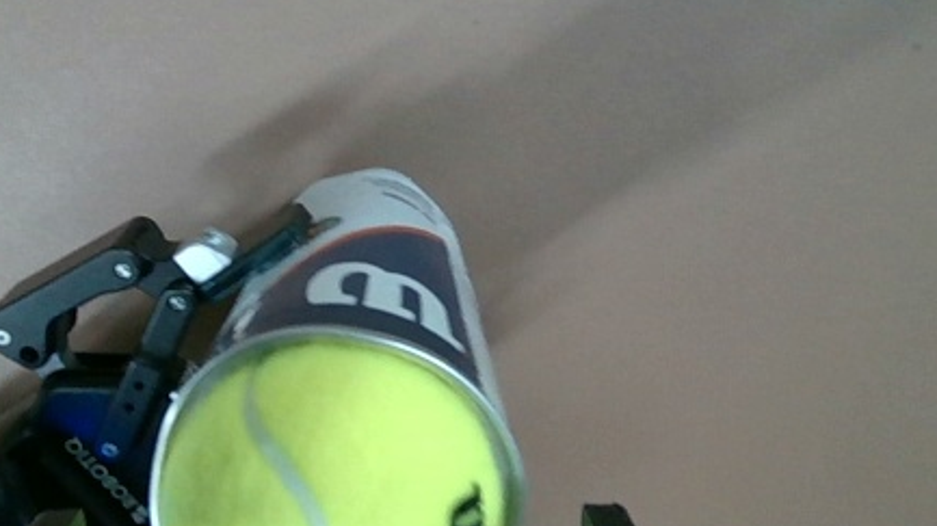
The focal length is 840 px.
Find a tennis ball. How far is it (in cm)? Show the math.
Position in the image: (330, 488)
Edges: (159, 519), (505, 519)
Size in pixels = 505 - 159 = 346 px
Real size ≈ 7.0 cm
Depth = focal length × real size / size in pixels = 840 × 7.0 / 346 = 17.0 cm
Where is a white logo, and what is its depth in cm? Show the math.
Position in the image: (381, 288)
Edges: (312, 275), (449, 317)
Size in pixels = √((449 - 312)² + (317 - 275)²) = 143 px
Real size ≈ 3.4 cm
Depth = focal length × real size / size in pixels = 840 × 3.4 / 143 = 20.0 cm
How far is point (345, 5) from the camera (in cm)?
33.9
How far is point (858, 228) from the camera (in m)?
0.364
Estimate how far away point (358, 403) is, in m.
0.164
